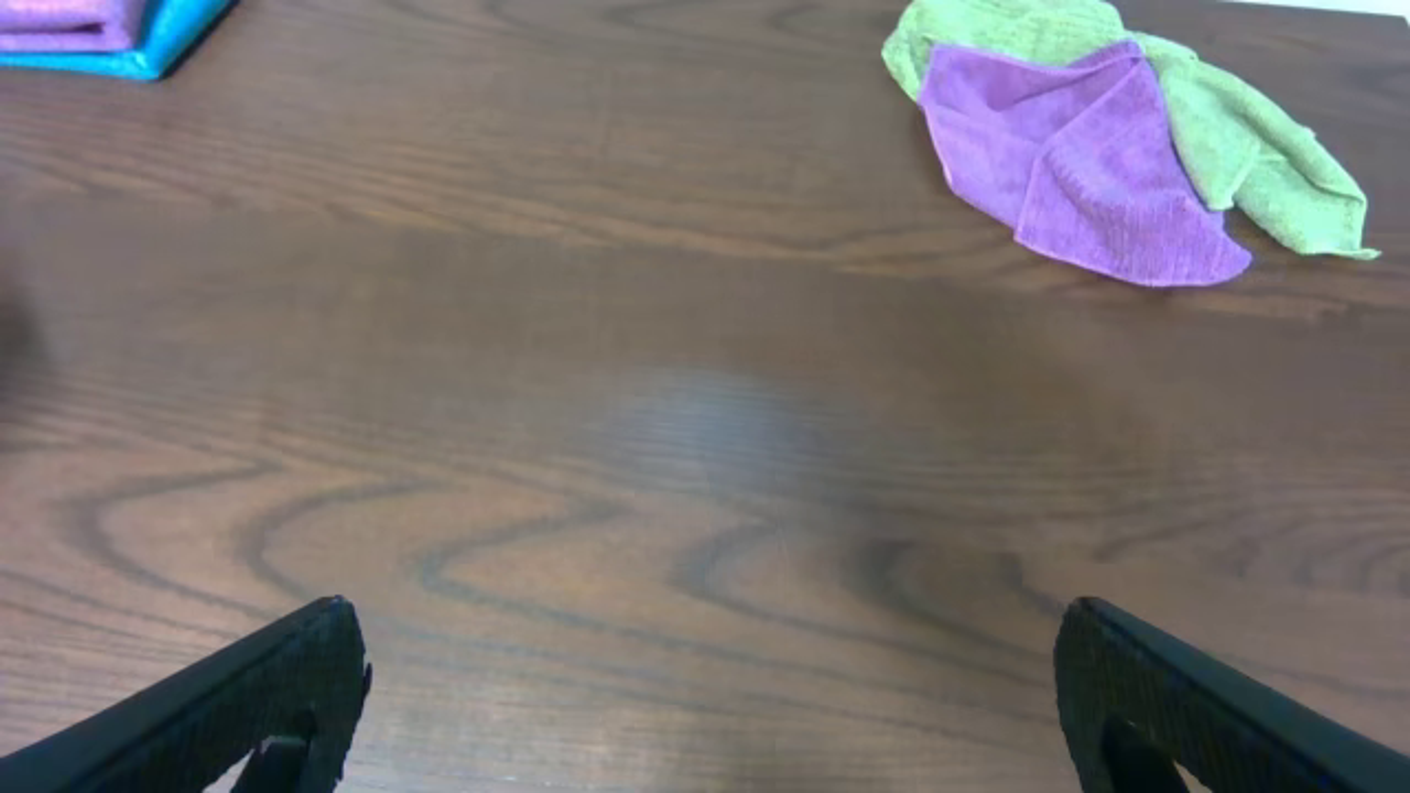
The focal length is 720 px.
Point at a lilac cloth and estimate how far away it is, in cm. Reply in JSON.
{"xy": [1049, 133], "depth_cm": 50.9}
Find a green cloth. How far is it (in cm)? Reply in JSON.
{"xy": [1261, 166], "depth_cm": 50.4}
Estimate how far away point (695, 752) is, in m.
0.337
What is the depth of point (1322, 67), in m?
0.591
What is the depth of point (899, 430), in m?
0.421
